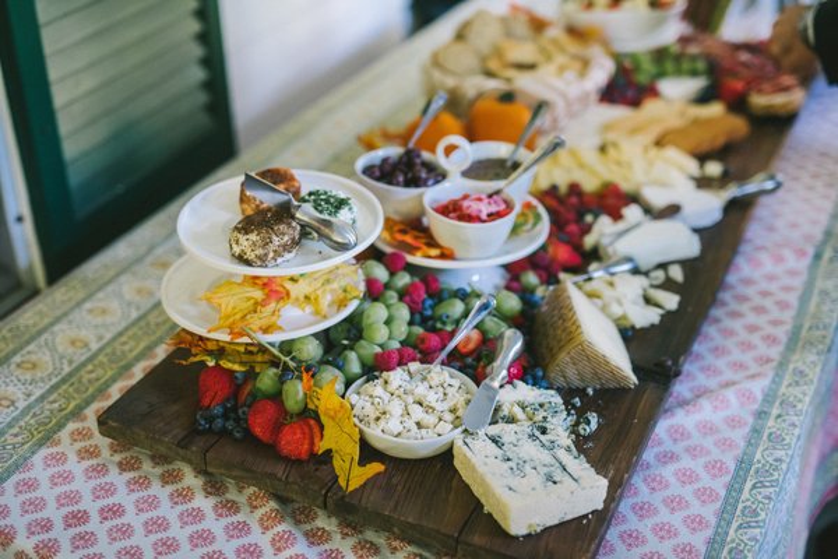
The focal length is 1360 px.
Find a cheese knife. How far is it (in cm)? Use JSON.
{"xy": [303, 214], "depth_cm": 129.4}
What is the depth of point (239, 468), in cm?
123.4
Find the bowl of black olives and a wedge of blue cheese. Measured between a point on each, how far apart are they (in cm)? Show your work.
Bowl of black olives: pixel (398, 179), depth ≈ 147.0 cm
Wedge of blue cheese: pixel (528, 475), depth ≈ 117.5 cm
Offset in the image plane ≈ 30.1 cm
Depth offset = 147.0 - 117.5 = 29.5 cm
Total distance = √(offset in the image plane² + depth offset²) = √(30.1² + 29.5²) = 42.1 cm
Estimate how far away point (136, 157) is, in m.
1.87
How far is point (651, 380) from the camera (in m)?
1.36
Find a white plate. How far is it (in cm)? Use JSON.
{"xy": [225, 214], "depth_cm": 133.6}
